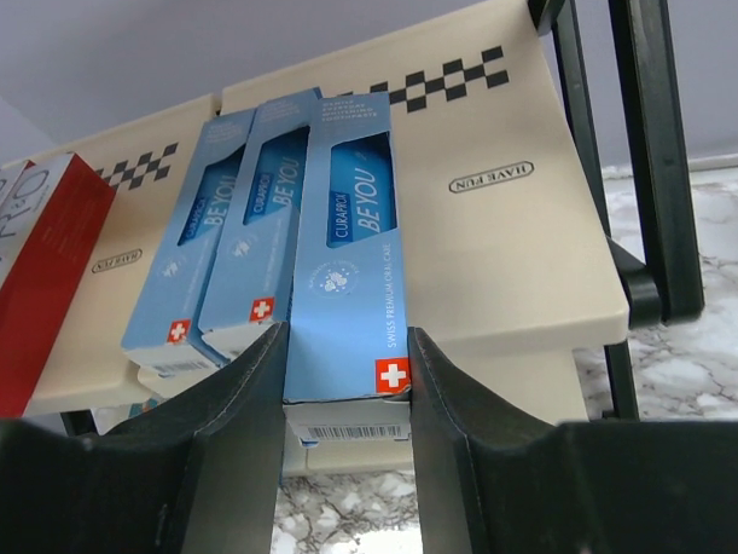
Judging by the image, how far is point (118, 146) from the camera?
38.5 cm

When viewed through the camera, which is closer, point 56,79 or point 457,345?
point 457,345

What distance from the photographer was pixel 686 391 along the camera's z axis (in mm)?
358

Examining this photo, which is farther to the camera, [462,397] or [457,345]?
[457,345]

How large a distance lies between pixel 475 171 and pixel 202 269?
0.142m

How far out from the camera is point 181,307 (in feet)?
0.680

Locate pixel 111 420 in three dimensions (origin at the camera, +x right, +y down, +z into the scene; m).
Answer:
(-0.290, 0.161, 0.531)

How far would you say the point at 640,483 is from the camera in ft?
0.100

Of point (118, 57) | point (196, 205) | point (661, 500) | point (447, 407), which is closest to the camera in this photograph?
point (661, 500)

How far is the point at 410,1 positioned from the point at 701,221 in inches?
12.85

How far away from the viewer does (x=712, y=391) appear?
0.352 meters

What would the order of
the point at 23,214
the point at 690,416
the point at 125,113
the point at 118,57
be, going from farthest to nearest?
the point at 125,113 > the point at 118,57 > the point at 690,416 > the point at 23,214

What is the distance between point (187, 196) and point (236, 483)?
0.212 m

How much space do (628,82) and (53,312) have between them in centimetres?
31.8

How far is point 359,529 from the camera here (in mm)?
386

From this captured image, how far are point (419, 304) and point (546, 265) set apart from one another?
0.055m

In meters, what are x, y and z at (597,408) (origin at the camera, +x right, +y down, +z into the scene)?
(0.175, 0.101, 0.359)

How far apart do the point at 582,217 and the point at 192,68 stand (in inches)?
16.75

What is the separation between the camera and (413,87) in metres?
0.296

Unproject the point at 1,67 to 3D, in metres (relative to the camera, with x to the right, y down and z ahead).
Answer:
(-0.382, -0.218, 0.491)

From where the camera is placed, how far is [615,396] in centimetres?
33.8

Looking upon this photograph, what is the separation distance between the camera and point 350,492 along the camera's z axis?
40.4cm

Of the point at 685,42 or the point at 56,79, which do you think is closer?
the point at 685,42
